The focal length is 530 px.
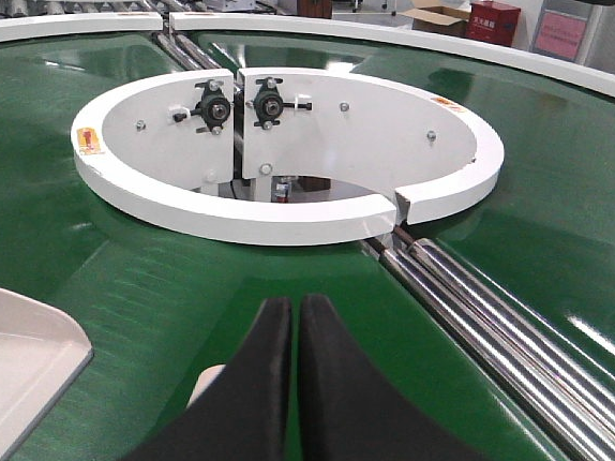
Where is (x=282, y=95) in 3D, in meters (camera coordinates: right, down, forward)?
(-0.050, -0.270, 1.054)

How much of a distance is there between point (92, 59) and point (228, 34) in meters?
0.44

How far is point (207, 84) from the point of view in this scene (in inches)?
38.40

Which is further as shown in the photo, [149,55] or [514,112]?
[149,55]

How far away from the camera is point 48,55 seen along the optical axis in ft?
3.73

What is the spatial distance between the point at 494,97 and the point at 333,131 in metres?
0.37

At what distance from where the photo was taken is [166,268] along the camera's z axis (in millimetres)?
537

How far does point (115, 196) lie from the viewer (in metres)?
0.61

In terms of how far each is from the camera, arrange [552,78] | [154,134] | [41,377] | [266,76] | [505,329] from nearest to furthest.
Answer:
[41,377] < [505,329] < [154,134] < [266,76] < [552,78]

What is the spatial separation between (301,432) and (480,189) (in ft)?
2.11

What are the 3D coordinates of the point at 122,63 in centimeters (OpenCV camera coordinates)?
(-39.8, -36.0, 112.7)

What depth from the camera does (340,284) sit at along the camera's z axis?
0.54m

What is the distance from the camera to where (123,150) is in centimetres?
82.0

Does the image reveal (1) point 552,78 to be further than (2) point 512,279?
Yes

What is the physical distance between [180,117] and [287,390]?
36.35 inches

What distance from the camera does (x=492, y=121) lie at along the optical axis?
1.02 meters

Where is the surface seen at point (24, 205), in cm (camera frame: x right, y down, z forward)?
(-33.1, -3.0, 61.7)

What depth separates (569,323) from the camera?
1.750 feet

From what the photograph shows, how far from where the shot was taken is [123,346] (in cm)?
44.8

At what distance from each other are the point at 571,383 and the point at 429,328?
0.13 metres

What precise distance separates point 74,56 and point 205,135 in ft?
1.29

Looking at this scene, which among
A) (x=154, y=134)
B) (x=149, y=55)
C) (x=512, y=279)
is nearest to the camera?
(x=512, y=279)

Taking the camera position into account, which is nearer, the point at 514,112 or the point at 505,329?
the point at 505,329
